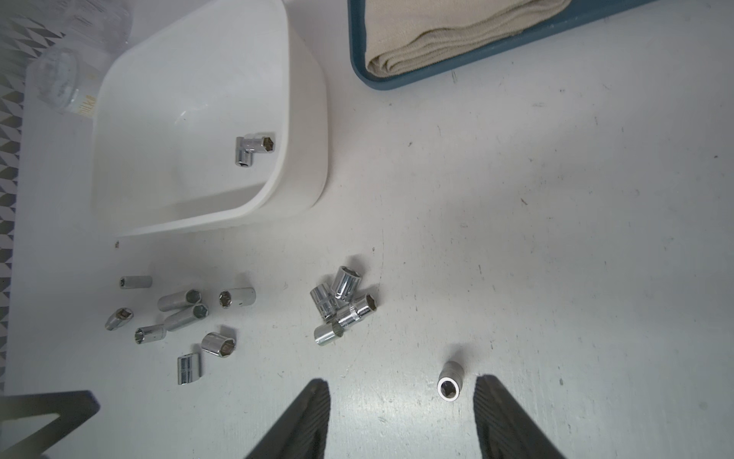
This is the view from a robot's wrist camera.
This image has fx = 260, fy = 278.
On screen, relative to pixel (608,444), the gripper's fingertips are higher.
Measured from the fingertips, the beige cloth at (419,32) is 20 centimeters away.
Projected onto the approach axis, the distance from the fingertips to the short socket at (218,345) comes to 11 centimeters.
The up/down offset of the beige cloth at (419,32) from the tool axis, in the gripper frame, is 13 centimeters up.
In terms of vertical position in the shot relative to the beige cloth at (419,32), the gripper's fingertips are further down.
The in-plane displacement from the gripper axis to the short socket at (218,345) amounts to 15 centimeters to the left and 10 centimeters down.
